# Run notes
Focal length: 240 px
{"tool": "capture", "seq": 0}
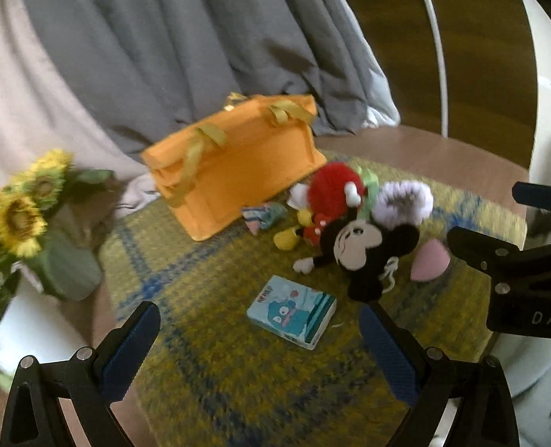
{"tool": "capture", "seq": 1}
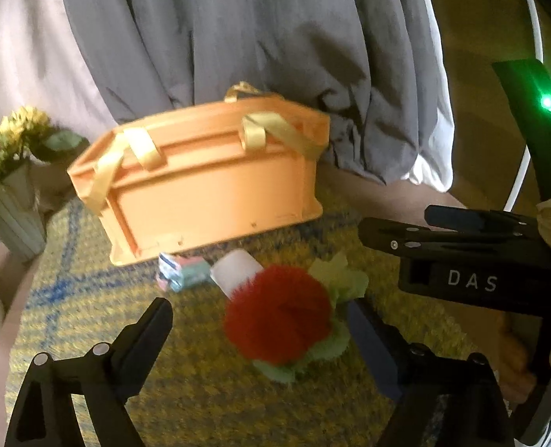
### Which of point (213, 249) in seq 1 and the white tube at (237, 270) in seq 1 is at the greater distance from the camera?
Point (213, 249) in seq 1, it's more distant.

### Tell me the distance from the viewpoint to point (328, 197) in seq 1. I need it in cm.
Depth: 37.5 cm.

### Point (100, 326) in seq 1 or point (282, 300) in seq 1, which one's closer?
Going with point (282, 300) in seq 1.

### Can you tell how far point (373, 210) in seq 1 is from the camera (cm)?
Roughly 35.8 cm from the viewpoint.

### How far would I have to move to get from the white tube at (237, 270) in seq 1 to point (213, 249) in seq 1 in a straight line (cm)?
8.1 cm

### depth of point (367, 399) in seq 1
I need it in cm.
It's about 14.5 cm away.

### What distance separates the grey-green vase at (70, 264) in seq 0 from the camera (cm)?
30.2 cm or so.

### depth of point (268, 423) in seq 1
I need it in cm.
Close to 13.3 cm.

